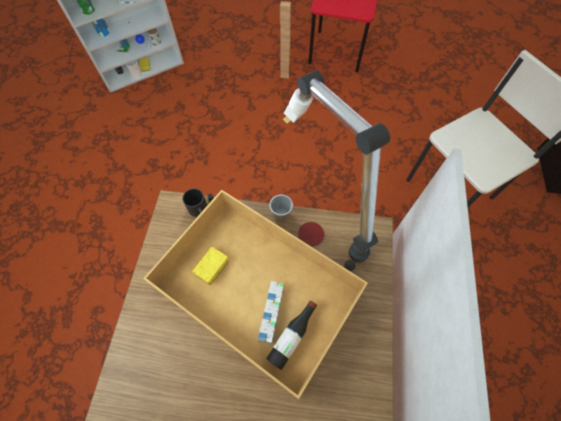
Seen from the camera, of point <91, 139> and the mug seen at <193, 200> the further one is point <91, 139>.
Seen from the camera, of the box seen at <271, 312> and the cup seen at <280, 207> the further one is the cup.
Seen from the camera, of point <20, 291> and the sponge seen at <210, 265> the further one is point <20, 291>.
